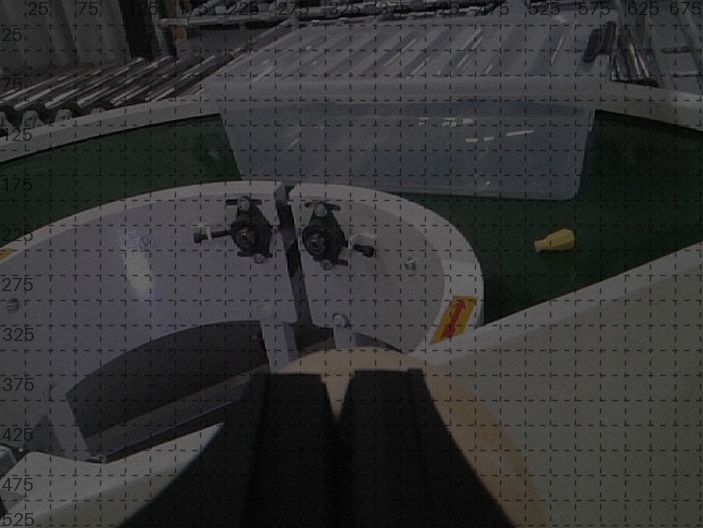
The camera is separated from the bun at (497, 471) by 0.163 meters.
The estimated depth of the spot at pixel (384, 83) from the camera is 0.884 meters.
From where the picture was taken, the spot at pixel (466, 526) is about 0.079 meters away.
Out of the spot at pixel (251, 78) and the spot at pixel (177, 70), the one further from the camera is the spot at pixel (177, 70).
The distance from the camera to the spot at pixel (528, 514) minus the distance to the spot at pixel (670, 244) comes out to -0.602 meters.
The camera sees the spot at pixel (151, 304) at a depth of 1.014 meters.
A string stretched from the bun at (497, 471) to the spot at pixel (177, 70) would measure 2.144 meters.
